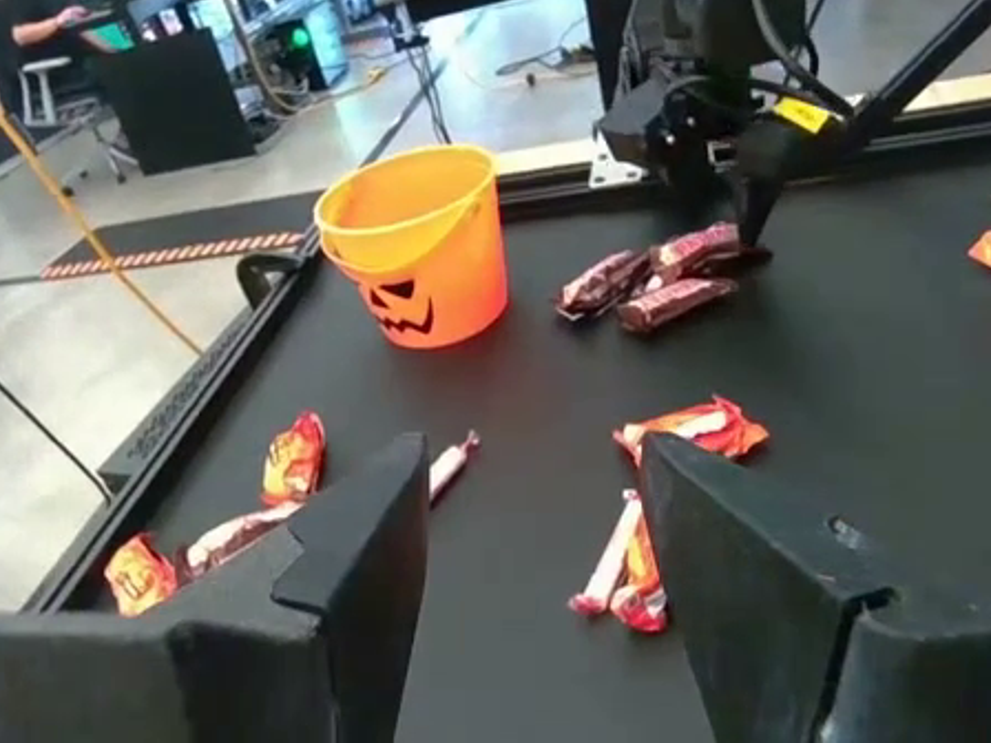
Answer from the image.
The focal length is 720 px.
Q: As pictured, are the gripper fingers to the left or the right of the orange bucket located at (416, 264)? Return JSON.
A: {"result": "right"}
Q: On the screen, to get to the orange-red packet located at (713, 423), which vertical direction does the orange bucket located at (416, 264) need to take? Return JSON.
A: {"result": "down"}
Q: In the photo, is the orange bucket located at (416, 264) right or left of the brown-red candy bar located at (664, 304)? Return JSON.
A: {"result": "left"}
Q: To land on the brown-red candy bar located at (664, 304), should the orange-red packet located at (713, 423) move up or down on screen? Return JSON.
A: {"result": "up"}
